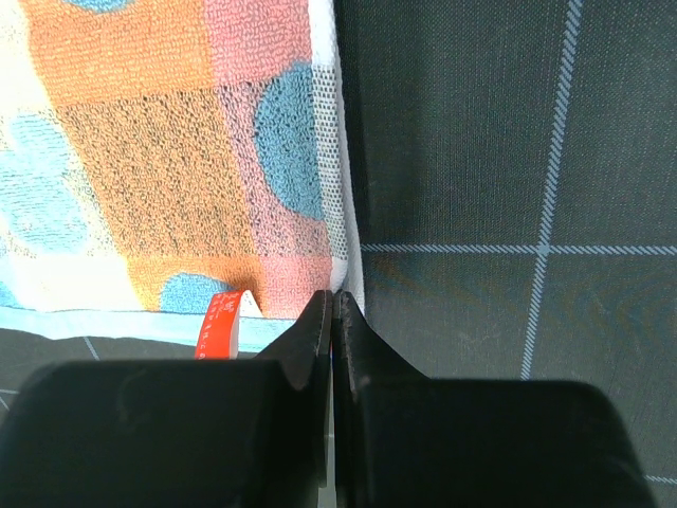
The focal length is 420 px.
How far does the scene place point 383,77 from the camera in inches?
4.62

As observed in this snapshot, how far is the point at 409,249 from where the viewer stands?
5.62 inches

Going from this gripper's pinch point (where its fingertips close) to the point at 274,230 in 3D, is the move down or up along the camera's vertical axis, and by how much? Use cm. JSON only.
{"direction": "up", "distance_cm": 2.6}

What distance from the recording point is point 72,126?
0.466ft

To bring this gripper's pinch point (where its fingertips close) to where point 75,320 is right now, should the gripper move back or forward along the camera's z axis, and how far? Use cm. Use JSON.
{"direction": "forward", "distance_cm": 4.9}

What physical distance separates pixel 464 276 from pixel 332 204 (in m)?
0.052

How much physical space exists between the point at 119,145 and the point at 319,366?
0.364 ft

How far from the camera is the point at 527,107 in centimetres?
11.2

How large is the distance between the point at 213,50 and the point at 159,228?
70 mm

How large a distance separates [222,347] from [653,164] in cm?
14.2

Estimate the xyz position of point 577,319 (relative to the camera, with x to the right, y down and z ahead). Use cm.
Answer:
(8.1, 2.2, 14.1)

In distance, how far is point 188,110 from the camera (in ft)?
0.426

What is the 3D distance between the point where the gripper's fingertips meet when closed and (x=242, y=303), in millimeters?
38

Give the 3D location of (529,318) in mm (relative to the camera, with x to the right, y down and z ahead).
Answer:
(67, 23, 145)

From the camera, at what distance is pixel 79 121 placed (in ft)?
0.460

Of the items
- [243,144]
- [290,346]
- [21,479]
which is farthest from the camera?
[243,144]

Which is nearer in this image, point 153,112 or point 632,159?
point 632,159

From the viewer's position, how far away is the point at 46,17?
125mm

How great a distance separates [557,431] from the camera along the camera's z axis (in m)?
0.031

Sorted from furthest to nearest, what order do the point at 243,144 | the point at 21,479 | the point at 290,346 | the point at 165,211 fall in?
the point at 165,211 → the point at 243,144 → the point at 290,346 → the point at 21,479

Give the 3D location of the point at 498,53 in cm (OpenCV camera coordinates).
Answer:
(4.2, -5.2, 10.7)

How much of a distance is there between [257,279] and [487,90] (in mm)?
101

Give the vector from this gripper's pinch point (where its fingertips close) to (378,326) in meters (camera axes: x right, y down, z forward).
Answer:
(0.018, 0.011, 0.014)

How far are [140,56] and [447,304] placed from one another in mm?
129

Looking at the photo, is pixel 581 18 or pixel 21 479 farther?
pixel 581 18

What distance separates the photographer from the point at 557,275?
0.134 m

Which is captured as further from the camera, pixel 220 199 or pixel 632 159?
pixel 220 199
